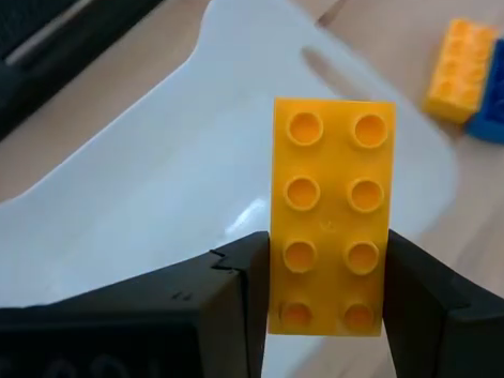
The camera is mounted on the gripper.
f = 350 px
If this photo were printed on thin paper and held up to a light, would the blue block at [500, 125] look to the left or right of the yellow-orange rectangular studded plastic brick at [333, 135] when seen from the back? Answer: left
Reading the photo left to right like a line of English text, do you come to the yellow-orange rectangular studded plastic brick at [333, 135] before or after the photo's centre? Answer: after
